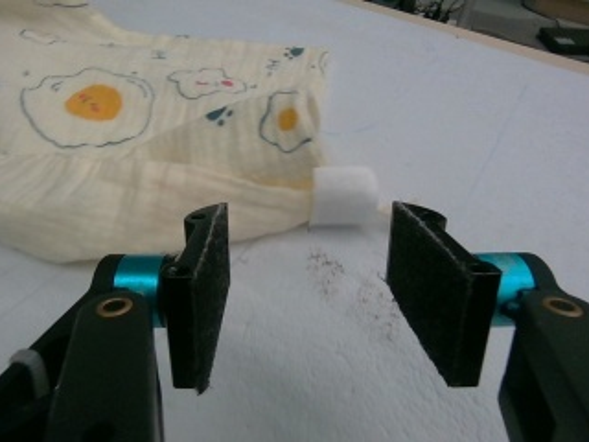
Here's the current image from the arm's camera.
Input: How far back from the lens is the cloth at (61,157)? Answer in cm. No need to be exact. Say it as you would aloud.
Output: nineteen centimetres
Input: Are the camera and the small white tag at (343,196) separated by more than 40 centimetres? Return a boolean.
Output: false
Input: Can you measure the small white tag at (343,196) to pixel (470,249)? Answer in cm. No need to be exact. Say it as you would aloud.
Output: seven centimetres
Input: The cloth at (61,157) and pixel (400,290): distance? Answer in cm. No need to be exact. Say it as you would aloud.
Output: eighteen centimetres
